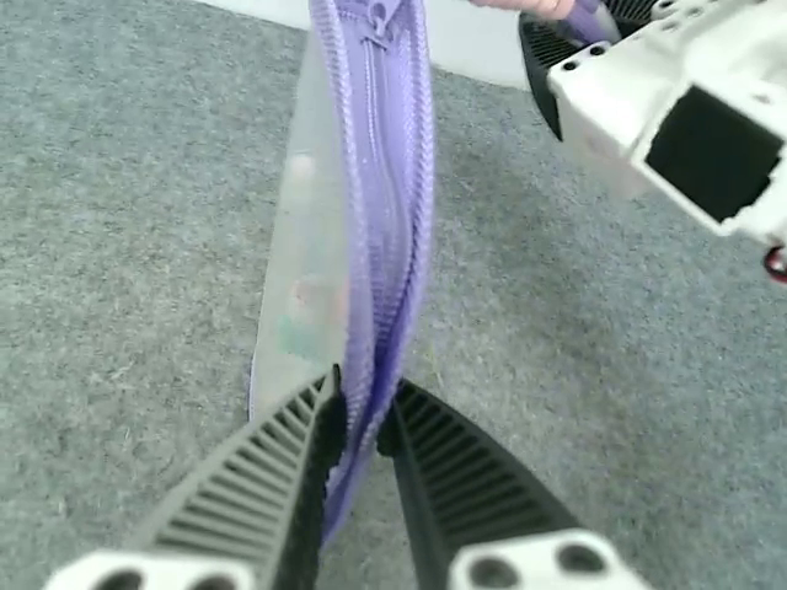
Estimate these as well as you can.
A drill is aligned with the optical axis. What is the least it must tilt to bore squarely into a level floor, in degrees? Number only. 36
